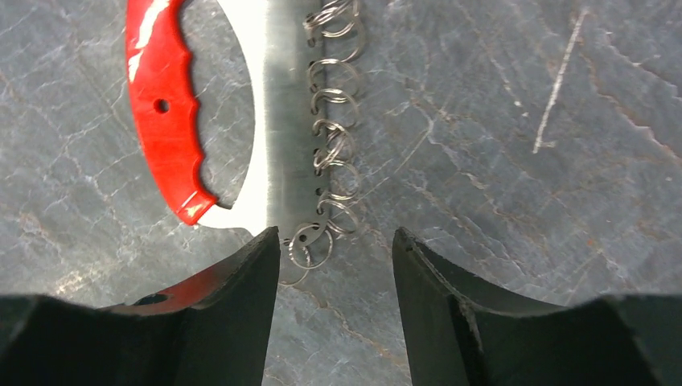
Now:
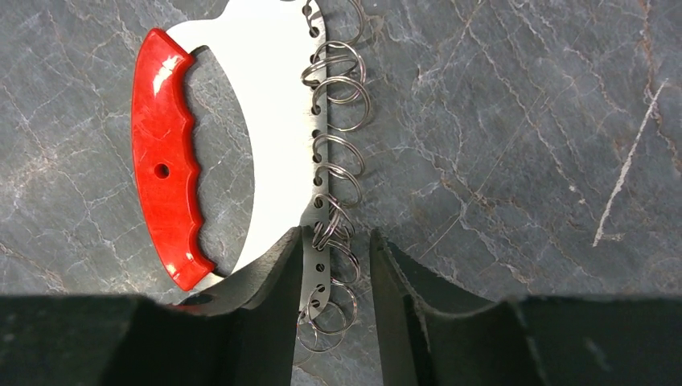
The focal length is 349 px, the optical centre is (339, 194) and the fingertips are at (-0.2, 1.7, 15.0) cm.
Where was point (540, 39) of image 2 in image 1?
out of view
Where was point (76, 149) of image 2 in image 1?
[46, 81]
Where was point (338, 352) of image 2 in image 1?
[325, 266]
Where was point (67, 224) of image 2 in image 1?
[42, 162]
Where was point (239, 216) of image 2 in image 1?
[226, 143]
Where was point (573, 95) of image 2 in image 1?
[518, 21]
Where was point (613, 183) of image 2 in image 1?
[548, 98]
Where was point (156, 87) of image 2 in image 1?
[151, 19]
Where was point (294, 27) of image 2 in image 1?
out of view
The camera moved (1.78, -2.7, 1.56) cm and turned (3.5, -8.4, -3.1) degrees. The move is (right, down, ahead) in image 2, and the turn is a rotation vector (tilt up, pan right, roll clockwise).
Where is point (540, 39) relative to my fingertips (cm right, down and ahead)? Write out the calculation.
In image 1: out of view, so can't triangulate
Depth: about 13.3 cm
Right of the camera: about 7.8 cm
Down from the camera: about -6.0 cm
Offset = (right, down, depth) - fingertips = (7.8, -6.0, 13.3) - (-0.2, 1.7, 15.0) = (8.0, -7.7, -1.7) cm
Between the fingers? no
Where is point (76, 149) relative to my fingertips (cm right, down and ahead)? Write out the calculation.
In image 1: (46, 81)
Lens distortion: small
Without the rotation = (46, 81) rotated by (-3.5, 8.4, 3.1) degrees = (133, 102)
Parallax in x = 133 - 76 = 57 px
Pixels from centre = 133 - 339 = -206 px
Depth = (focal length * move right - pixels from centre * move ahead) / parallax = (349 * 1.78 - (-206) * 1.56) / 57 = (621.22 - (-321.36)) / 57 = 942.58 / 57 = 16.5 cm
Right of the camera: about -12.6 cm
Down from the camera: about -2.1 cm
Offset = (right, down, depth) - fingertips = (-12.6, -2.1, 16.5) - (-0.2, 1.7, 15.0) = (-12.4, -3.8, 1.5) cm
Between the fingers? no
